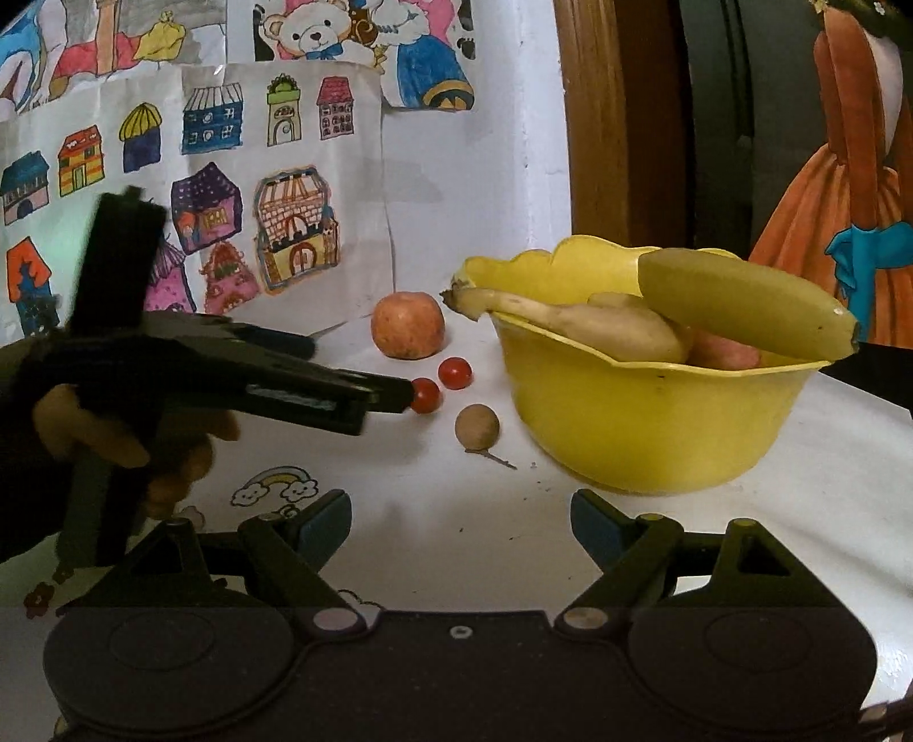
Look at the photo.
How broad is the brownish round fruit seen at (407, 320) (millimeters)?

65 millimeters

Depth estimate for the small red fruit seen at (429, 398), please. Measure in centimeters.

30.2 centimeters

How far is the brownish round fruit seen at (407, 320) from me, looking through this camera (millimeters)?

360 millimeters

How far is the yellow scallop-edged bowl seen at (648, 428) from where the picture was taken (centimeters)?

16.0 centimeters

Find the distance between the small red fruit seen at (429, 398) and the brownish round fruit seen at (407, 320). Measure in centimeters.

9.1 centimeters

